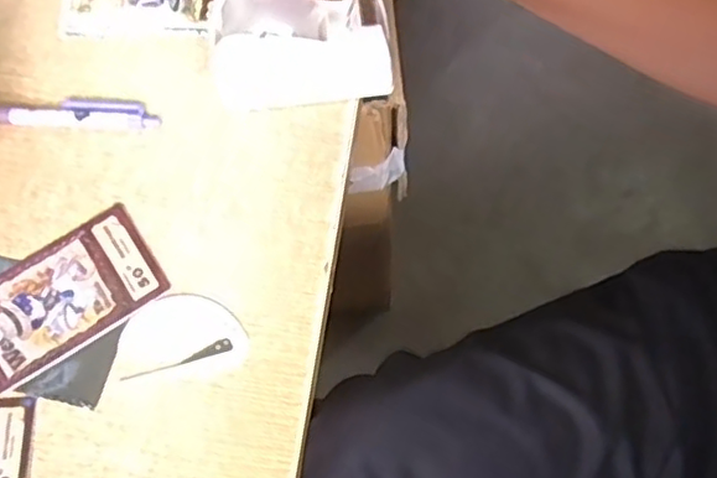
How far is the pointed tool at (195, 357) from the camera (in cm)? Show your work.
Edges: (125, 381), (231, 339)
Actual span parallel to the image plane: about 6.5 cm
Span in the image = sqrt((231 - 125)^2 + (381 - 339)^2) = 114 px
Focal length: about 700 px
Depth = focal length * actual span / span in the image = 700 * 6.5 / 114 = 39.9 cm
